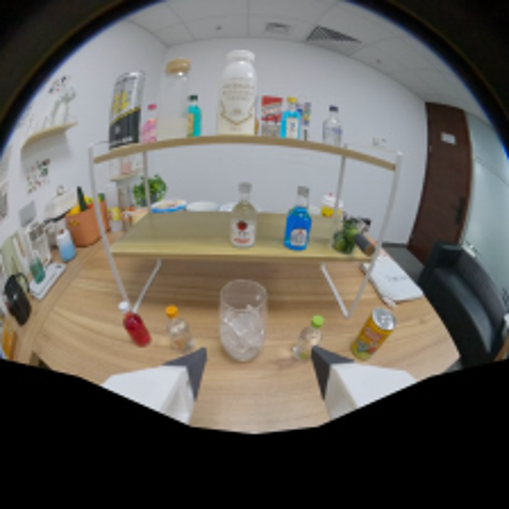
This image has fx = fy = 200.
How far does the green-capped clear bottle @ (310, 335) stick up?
It stands 99 millimeters high.

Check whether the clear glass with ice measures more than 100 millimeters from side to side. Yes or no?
No

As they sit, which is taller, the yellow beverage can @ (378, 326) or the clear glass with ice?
The clear glass with ice is taller.

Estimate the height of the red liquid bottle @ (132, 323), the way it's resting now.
It stands 98 millimeters high.

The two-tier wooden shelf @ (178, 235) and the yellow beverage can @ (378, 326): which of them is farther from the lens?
The two-tier wooden shelf.

